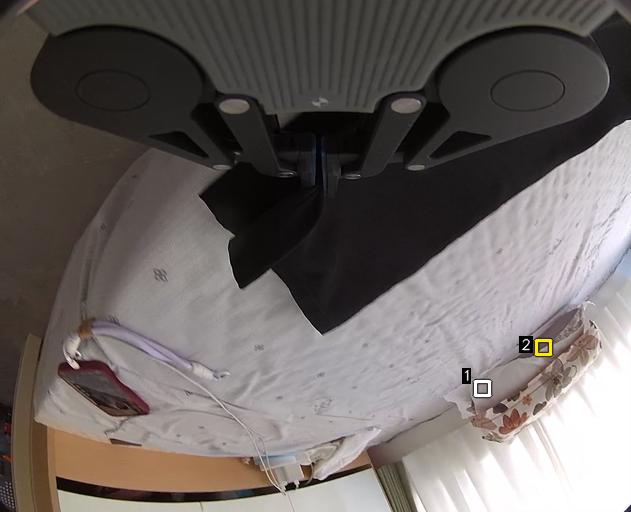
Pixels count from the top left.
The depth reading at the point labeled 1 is 1029 mm.
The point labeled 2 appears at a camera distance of 946 mm.
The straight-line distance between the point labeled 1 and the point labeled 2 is 328 mm.
